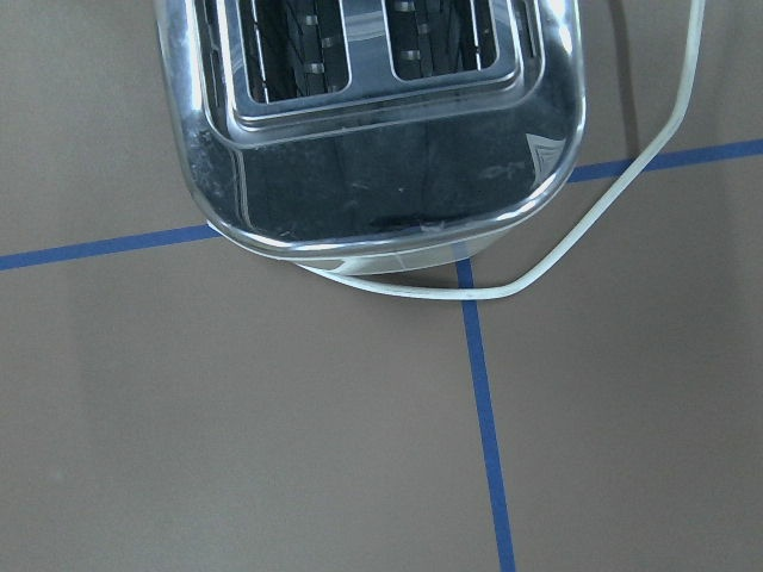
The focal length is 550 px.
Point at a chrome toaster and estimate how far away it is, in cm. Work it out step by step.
Location: (371, 118)
Edge pixels: (179, 149), (578, 149)
Size in pixels = 578 - 179 = 399 px
Real size ≈ 14.4 cm
Depth = focal length × real size / size in pixels = 550 × 14.4 / 399 = 19.8 cm
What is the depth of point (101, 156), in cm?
39.6
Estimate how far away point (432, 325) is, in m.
0.377
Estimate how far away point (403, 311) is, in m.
0.379
